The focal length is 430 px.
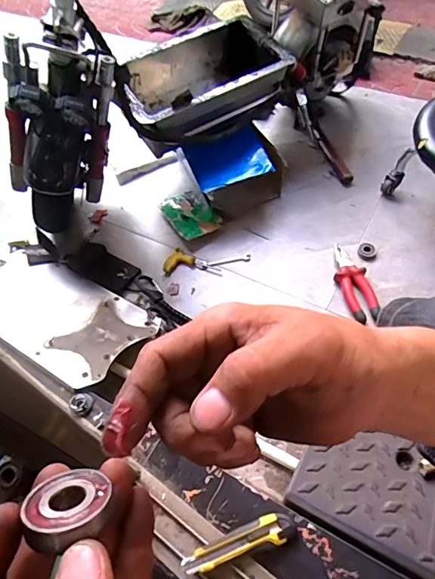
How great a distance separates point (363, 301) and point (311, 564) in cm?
49.0

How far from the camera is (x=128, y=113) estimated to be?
0.917 meters

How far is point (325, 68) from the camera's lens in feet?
3.540

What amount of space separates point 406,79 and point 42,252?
3.936 feet

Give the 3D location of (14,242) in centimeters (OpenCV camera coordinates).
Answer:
(-49.3, -11.5, 104.5)

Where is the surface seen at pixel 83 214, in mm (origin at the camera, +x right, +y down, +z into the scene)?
(-347, -195, 1114)

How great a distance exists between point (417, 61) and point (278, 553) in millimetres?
1484

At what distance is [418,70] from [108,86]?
104.5cm

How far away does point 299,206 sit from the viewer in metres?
1.059

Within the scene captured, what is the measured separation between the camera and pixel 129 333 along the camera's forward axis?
2.812ft

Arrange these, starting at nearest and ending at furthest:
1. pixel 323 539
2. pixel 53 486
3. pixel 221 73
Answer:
1. pixel 53 486
2. pixel 323 539
3. pixel 221 73

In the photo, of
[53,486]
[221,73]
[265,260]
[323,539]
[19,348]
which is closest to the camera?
[53,486]

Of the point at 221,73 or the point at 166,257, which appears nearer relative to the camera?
the point at 166,257

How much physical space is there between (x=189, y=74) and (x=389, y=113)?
577mm

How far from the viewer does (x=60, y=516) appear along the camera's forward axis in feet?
0.598

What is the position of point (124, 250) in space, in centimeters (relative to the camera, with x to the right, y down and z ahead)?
(-22.6, -9.5, 105.0)

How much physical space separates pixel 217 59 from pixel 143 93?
223mm

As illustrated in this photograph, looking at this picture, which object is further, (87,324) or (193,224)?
(193,224)

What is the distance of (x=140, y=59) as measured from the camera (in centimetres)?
102.0

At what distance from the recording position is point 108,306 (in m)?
0.907

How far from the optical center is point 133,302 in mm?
934

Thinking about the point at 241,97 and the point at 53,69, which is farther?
the point at 241,97

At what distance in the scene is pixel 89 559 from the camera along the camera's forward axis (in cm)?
17.1
